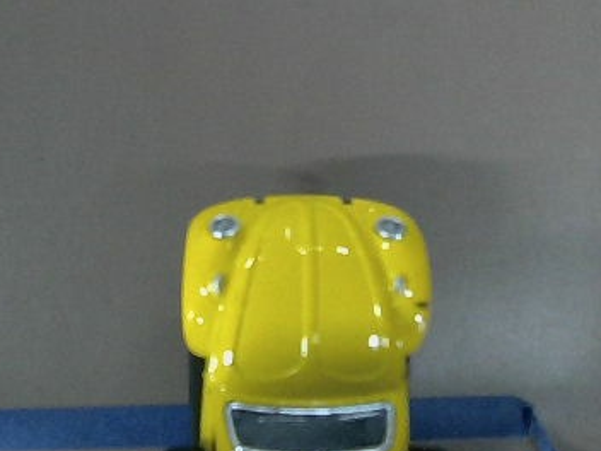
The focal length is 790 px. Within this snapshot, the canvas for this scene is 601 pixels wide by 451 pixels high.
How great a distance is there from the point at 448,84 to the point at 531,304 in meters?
0.057

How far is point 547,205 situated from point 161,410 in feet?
0.343

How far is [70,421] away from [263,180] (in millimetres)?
74

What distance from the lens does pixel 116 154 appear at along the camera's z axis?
18.5cm

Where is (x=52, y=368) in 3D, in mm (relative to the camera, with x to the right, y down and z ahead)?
(-59, 34, 186)

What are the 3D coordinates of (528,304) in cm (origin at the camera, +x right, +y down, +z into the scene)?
(5.5, 1.9, 19.4)

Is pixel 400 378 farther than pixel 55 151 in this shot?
No

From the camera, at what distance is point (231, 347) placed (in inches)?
5.73

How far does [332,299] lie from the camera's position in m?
0.147

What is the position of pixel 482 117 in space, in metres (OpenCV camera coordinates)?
(0.043, -0.026, 0.191)

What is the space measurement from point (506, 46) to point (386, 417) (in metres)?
0.096

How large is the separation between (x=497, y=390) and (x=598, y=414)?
0.083 feet

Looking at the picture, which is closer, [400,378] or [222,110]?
[400,378]

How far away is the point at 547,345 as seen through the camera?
0.641ft

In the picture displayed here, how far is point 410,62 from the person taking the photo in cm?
18.9

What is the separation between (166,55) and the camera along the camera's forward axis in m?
0.184

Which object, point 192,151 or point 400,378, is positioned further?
point 192,151

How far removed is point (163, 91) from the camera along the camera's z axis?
0.184 metres

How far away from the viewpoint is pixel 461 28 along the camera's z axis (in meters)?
0.189

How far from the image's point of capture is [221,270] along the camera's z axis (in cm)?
15.2

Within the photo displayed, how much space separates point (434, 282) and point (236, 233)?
0.060 meters
